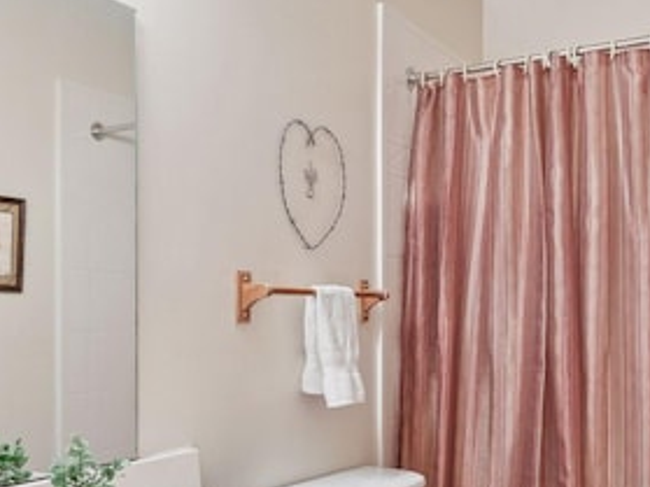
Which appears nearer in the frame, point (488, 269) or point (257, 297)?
point (257, 297)

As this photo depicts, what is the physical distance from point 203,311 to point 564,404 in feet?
3.41

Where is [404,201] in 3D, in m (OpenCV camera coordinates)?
(0.25, -0.13, 2.54)

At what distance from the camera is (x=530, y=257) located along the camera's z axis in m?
2.25

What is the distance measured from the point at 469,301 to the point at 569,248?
13.2 inches

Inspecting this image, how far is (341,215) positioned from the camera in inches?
89.3

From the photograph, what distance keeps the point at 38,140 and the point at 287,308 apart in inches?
30.8

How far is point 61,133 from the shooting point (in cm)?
151

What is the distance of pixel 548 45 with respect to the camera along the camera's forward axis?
3010 millimetres

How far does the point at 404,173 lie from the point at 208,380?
106 centimetres

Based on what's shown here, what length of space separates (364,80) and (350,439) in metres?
1.06

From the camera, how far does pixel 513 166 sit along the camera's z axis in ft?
7.61

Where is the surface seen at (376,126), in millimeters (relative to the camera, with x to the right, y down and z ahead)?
(159, -347, 2456)

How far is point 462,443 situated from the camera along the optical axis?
231cm

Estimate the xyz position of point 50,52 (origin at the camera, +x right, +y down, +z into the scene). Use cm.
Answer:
(-50, -34, 152)

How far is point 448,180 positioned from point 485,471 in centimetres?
88

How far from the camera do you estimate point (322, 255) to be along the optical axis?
2187mm

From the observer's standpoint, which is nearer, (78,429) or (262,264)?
(78,429)

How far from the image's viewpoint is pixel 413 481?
6.97 feet

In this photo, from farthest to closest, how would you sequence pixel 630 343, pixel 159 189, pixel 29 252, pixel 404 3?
1. pixel 404 3
2. pixel 630 343
3. pixel 159 189
4. pixel 29 252

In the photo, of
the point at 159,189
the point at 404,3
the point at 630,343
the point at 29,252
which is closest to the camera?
the point at 29,252

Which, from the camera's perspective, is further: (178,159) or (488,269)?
(488,269)

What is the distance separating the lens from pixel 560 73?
89.2 inches
